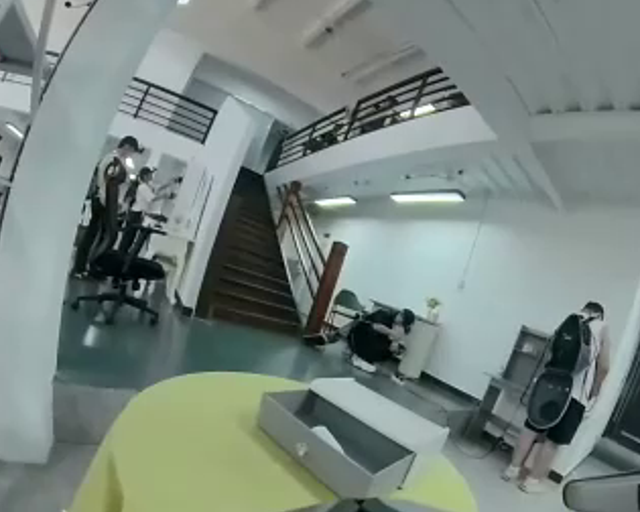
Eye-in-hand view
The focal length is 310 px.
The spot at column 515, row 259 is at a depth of 10.4 ft.
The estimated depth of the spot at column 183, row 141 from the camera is 21.2 ft.
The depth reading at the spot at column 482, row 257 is 11.6 ft.
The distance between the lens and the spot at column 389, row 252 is 16.0 ft.
